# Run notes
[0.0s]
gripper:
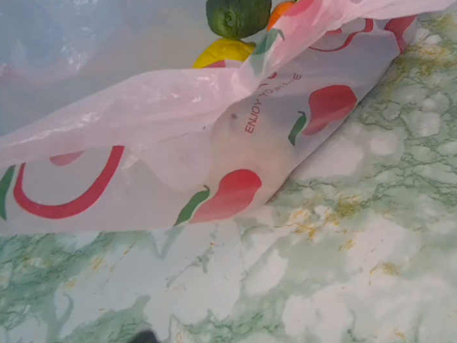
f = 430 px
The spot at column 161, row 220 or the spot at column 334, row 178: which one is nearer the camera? The spot at column 161, row 220
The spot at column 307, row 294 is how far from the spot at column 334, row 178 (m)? 0.088 metres
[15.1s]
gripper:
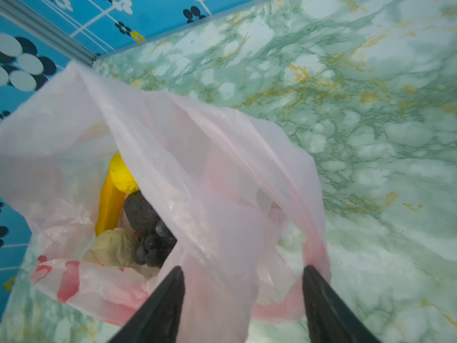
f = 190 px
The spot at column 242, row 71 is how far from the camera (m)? 0.287 metres
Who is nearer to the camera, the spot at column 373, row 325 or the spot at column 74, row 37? The spot at column 373, row 325
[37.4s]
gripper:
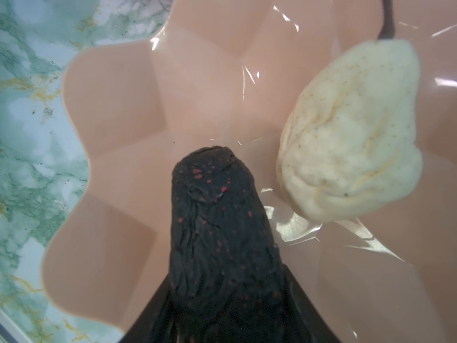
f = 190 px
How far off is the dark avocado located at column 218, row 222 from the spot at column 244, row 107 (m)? 0.084 metres
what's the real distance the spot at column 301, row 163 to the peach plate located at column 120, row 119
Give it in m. 0.100 metres
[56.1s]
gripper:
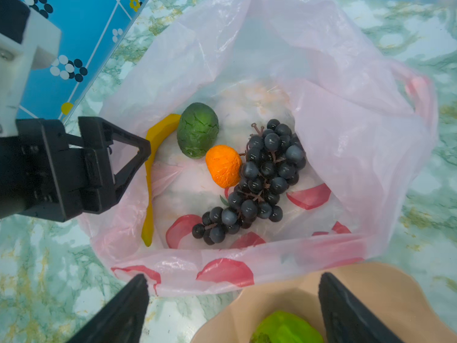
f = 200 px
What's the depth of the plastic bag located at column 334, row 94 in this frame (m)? 0.186 metres
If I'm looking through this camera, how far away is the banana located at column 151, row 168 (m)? 0.317 metres
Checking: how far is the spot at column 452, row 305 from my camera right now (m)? 0.196 metres
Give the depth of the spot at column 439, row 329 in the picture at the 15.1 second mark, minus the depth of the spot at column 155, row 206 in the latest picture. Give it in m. -0.163 metres
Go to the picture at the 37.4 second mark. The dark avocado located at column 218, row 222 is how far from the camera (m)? 0.072 metres
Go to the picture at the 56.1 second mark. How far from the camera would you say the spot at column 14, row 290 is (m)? 0.320 metres
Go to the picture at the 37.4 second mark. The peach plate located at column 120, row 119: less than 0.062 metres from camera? Nope
